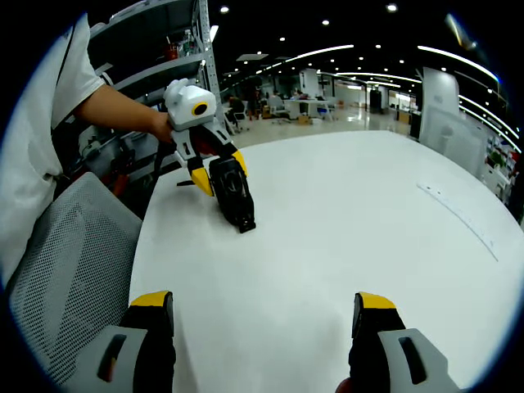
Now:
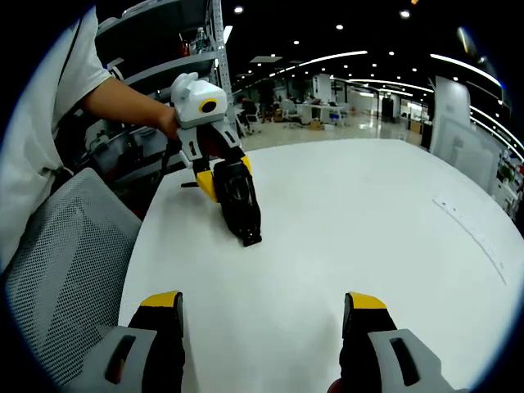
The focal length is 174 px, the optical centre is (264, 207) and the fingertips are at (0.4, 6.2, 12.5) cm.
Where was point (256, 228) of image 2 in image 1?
[250, 216]
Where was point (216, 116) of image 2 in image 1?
[207, 118]
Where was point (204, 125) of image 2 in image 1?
[196, 127]
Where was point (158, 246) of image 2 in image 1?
[158, 245]
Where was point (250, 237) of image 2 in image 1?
[245, 224]
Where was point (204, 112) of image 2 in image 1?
[196, 115]
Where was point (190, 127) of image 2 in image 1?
[183, 129]
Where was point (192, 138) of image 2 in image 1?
[186, 139]
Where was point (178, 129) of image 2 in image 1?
[171, 132]
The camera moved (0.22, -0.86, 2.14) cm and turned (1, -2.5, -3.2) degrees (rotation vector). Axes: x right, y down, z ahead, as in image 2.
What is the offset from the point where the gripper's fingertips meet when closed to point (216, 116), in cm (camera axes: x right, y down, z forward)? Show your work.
In image 1: (207, 118)
Lens distortion: too large to triangulate
Depth by eye ≈ 23.8 cm
Right of the camera ≈ -7.6 cm
Down from the camera ≈ -14.2 cm
From the fingertips = (right, down, depth) - fingertips = (-7.6, -14.2, 23.8) - (0.4, 6.2, 12.5) = (-8.0, -20.4, 11.3) cm
Between the fingers? no
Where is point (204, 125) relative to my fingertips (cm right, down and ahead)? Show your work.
In image 1: (196, 127)
Lens distortion: too large to triangulate
Depth by eye ≈ 25.4 cm
Right of the camera ≈ -10.1 cm
Down from the camera ≈ -13.7 cm
From the fingertips = (right, down, depth) - fingertips = (-10.1, -13.7, 25.4) - (0.4, 6.2, 12.5) = (-10.5, -19.9, 12.9) cm
Between the fingers? no
